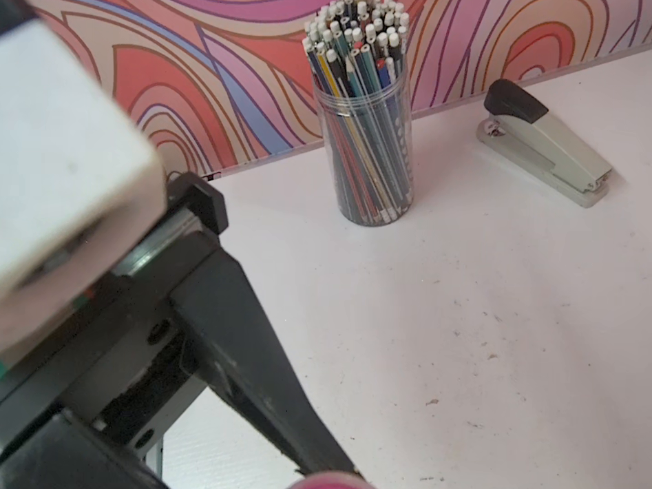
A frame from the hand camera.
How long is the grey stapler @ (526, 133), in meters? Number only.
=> 0.144
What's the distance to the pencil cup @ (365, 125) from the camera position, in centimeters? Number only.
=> 40.1
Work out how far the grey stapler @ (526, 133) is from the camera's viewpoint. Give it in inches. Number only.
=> 18.6
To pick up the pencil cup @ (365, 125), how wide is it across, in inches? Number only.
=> 3.0
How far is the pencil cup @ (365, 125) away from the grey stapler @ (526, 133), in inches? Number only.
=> 7.3
